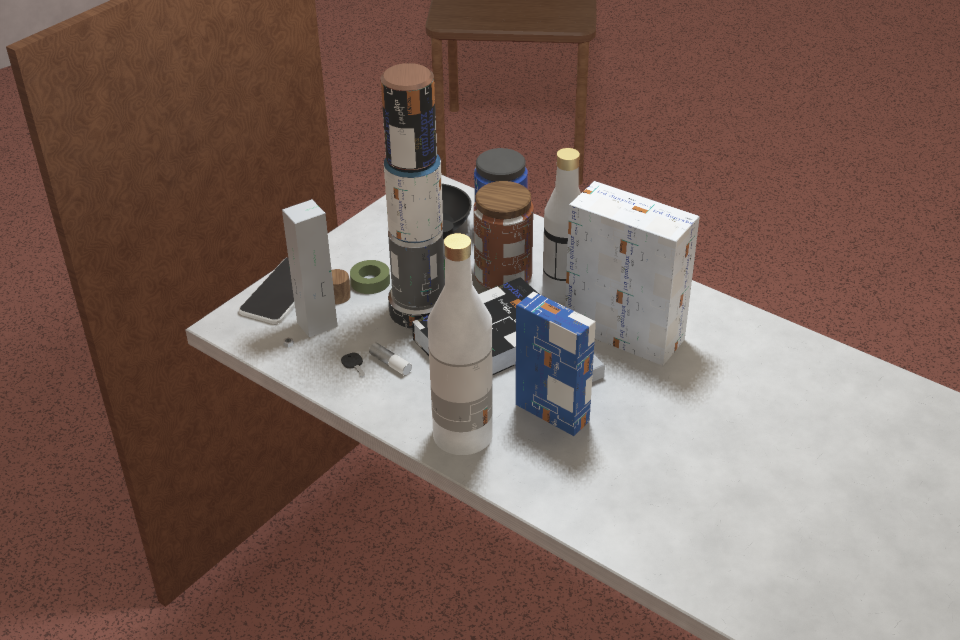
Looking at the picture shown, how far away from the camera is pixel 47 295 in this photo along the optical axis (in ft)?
10.232

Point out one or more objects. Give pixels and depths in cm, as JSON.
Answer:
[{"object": "key", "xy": [353, 362], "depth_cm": 170.0}, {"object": "box", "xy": [310, 267], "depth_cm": 167.8}]

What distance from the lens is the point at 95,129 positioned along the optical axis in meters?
1.797

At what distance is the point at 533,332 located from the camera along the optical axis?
5.036 feet

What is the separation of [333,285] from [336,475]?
0.934 metres

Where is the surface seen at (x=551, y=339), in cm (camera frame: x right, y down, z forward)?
(8.7, 2.4, 152.0)

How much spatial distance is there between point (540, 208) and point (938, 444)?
1.920 metres

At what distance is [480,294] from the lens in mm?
1763

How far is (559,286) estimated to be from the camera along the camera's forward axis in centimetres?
178.1

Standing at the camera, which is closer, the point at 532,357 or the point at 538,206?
the point at 532,357

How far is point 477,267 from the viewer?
181.5cm

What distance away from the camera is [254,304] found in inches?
70.55

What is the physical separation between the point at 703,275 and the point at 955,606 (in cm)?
182.4

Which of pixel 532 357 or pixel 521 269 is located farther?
pixel 521 269

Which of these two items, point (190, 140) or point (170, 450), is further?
point (170, 450)

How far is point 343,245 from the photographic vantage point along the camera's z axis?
6.283ft

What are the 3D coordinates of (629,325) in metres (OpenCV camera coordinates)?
(0.201, 0.007, 1.684)

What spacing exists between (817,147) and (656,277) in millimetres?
2183
